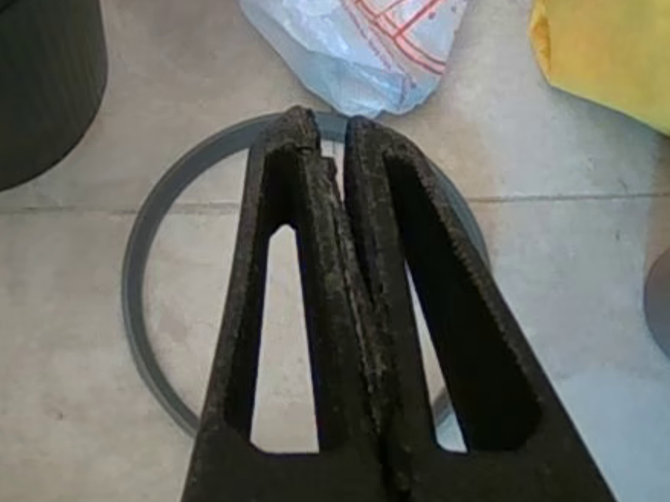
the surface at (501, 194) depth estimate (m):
0.724
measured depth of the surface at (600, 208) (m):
0.729
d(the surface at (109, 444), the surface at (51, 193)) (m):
0.186
